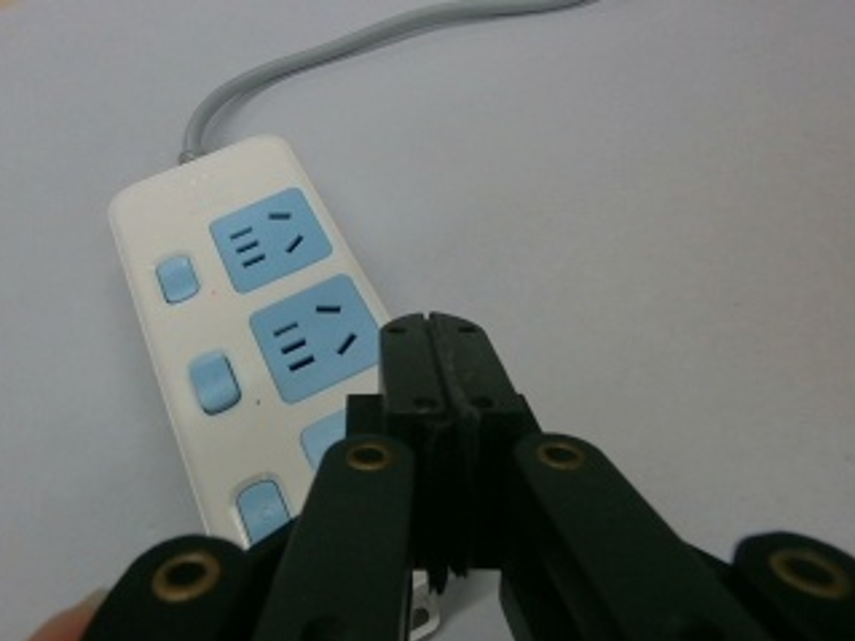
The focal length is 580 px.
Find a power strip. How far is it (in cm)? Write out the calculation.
Location: (261, 309)
Opposite edges: (155, 372), (377, 300)
Apparent span = √((377 - 155)² + (372 - 300)²) = 233 px
Physical span ≈ 7.0 cm
Distance from the camera = focal length · physical span / apparent span = 580 · 7.0 / 233 = 17.4 cm
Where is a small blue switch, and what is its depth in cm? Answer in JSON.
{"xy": [213, 376], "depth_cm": 17.1}
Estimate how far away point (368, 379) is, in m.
0.17
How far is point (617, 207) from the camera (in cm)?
23.0
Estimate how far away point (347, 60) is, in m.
0.29
